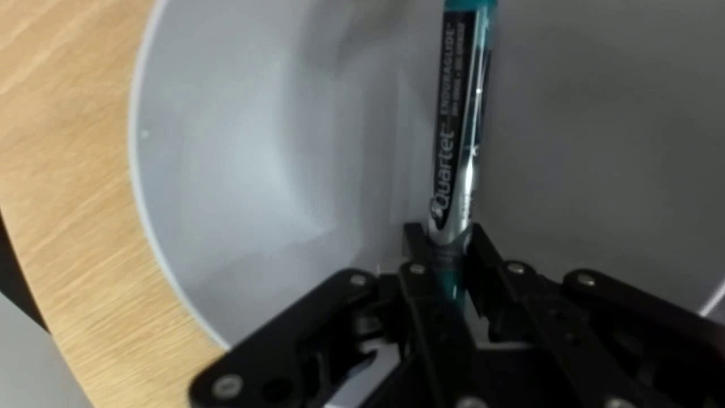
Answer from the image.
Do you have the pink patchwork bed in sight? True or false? False.
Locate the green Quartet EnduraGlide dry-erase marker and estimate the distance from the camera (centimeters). [455, 124], 13 centimetres
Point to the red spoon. I'd need a view that shows the red spoon, and this one doesn't.
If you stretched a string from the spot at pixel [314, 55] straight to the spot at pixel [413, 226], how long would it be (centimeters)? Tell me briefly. Roughly 7 centimetres in a straight line.
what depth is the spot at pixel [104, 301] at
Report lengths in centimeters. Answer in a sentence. The depth is 20 centimetres.
